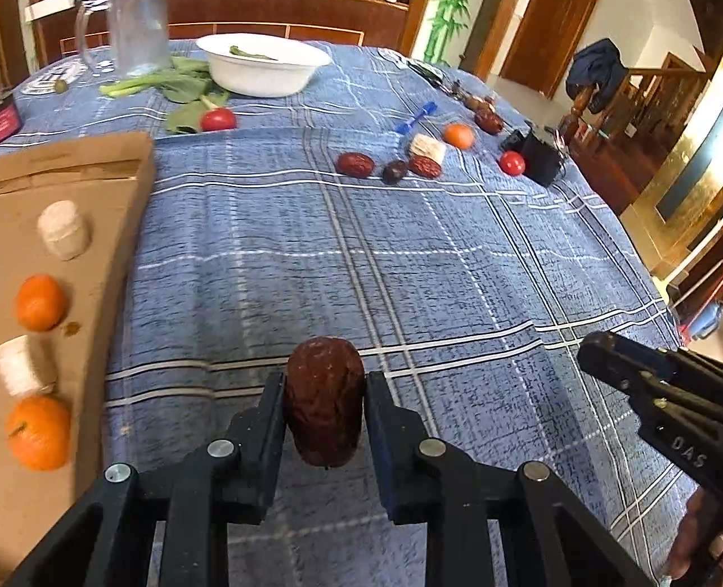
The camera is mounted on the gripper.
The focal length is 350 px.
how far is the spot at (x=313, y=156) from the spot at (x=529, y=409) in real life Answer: 256 mm.
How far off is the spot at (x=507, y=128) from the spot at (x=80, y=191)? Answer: 523 mm.
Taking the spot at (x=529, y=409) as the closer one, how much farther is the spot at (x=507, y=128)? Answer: 246 mm.
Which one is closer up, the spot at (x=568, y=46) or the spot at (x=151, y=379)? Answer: The spot at (x=151, y=379).
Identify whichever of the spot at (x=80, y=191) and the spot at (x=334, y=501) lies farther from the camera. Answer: The spot at (x=80, y=191).
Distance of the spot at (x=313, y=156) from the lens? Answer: 280 mm.
